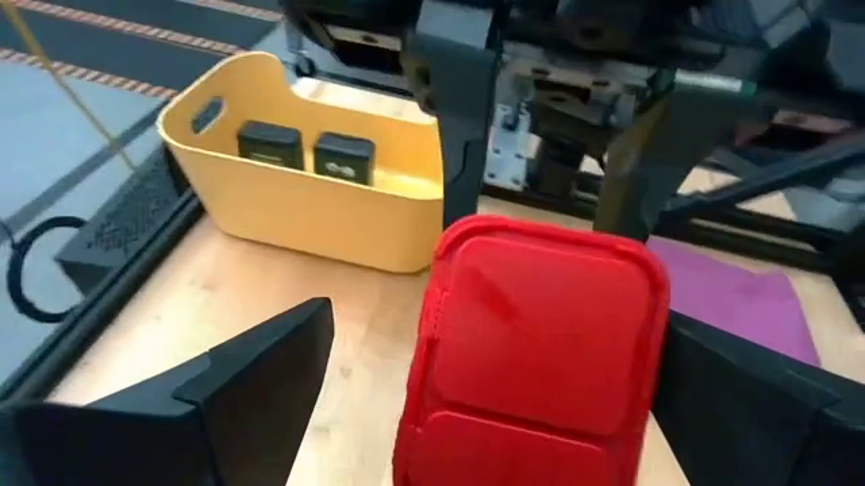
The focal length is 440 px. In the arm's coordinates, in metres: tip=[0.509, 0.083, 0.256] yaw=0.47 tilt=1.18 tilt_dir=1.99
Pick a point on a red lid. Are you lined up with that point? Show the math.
Red lid: pixel (542, 336)
Going straight down, the gripper lands at: (476, 323)
Offset right in the picture ≈ 0.009 m
Offset up in the picture ≈ -0.016 m
Picture right, in the arm's axes = (cos(yaw), sin(yaw)) = (cos(0.47), sin(0.47)) = (0.892, 0.453)
Picture up, in the arm's axes = (-sin(yaw), cos(yaw)) = (-0.453, 0.892)
Move = offset right * picture right + offset up * picture up = 0.009 * (0.892, 0.453) + (-0.016) * (-0.453, 0.892) = (0.015, -0.010) m
Goal = tip + move = (0.509, 0.083) + (0.015, -0.010) = (0.524, 0.073) m
Distance to move = sqrt(0.015^2 + (-0.010)^2) = 0.018 m
Lined up (within 0.02 m)? 0.018 < 0.02, so yes
